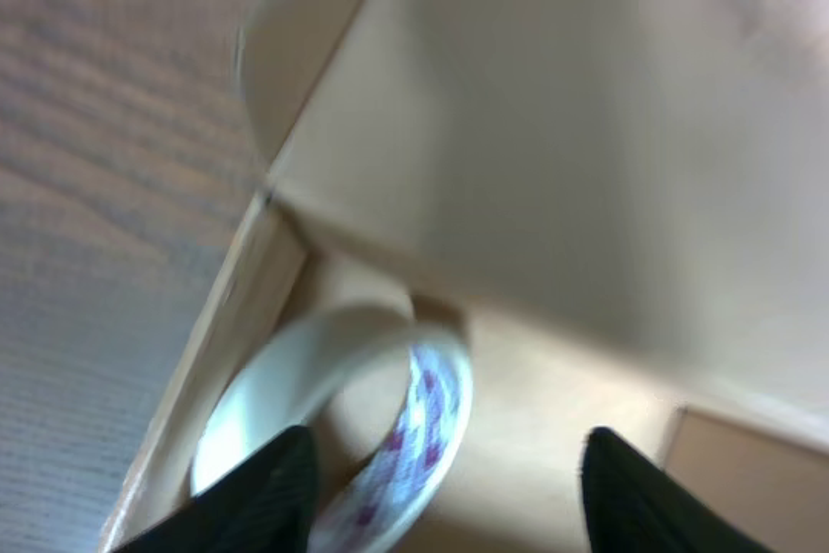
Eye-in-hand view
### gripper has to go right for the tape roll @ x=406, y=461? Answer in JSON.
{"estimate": false}

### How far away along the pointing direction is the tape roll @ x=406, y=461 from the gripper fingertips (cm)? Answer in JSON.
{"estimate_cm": 7.4}

